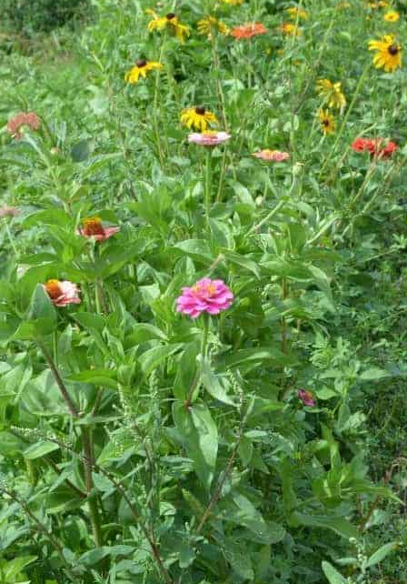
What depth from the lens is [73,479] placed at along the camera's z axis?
1.88 meters

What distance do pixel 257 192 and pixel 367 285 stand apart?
507 mm

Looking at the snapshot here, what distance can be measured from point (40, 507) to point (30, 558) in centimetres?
18

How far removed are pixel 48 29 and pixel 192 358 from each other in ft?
18.8

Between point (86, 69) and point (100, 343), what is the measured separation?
8.93 ft

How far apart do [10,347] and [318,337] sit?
2.71 ft

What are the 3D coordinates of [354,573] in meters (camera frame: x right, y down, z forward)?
(0.37, 0.69, 2.30)

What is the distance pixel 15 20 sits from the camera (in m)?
6.79

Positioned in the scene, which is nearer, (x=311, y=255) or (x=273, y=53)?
(x=311, y=255)

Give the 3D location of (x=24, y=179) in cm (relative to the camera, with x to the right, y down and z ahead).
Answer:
(-54, -34, 281)

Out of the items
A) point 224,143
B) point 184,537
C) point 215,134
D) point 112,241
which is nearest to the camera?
point 184,537

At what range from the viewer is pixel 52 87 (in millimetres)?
4936

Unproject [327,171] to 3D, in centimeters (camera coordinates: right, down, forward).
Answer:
(49, -48, 364)

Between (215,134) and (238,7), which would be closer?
(215,134)

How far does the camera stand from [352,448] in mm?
2450

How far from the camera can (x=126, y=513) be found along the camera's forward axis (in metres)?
1.76

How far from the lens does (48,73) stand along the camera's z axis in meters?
5.87

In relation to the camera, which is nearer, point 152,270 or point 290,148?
point 152,270

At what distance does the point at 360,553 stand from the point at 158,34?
10.6 ft

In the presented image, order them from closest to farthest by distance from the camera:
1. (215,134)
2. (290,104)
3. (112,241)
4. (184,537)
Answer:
1. (184,537)
2. (112,241)
3. (215,134)
4. (290,104)

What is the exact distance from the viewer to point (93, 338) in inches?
70.8

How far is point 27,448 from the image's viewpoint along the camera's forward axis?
5.85ft

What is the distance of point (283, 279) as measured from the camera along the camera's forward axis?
6.87ft
